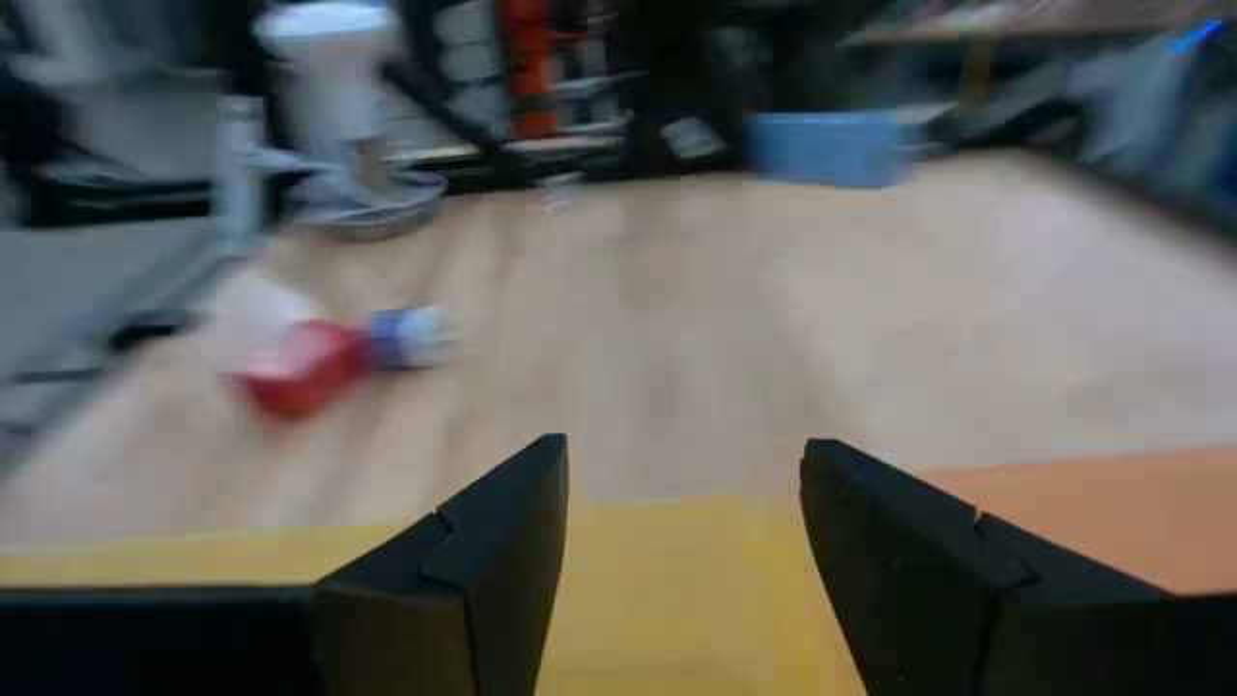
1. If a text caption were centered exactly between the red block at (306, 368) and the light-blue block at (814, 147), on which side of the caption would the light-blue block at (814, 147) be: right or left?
right
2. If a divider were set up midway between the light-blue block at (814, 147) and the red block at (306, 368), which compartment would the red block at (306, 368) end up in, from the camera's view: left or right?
left
